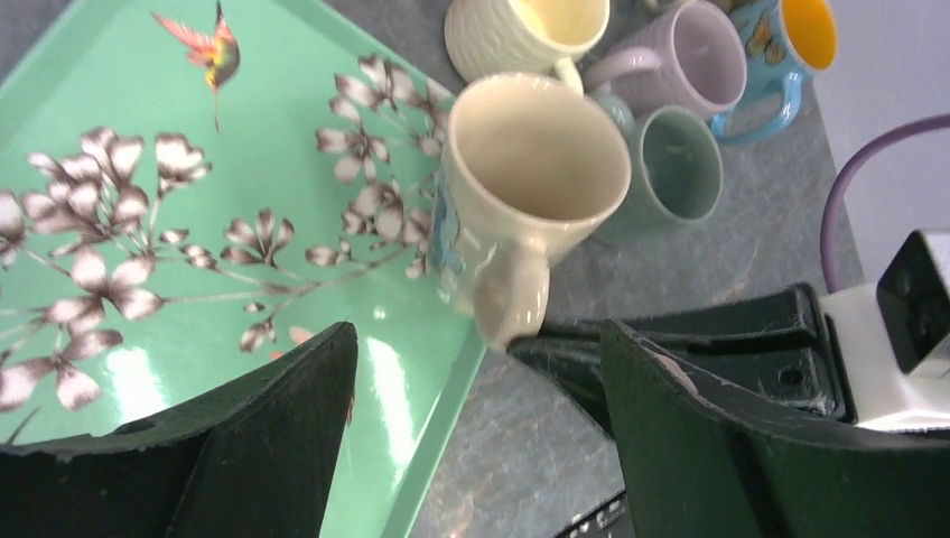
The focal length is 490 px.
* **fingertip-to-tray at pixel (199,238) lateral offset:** left: 16.6 cm
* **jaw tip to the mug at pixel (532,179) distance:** 14.7 cm
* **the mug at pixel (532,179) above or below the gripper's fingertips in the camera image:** above
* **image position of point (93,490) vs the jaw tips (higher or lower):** lower
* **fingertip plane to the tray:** 11.8 cm
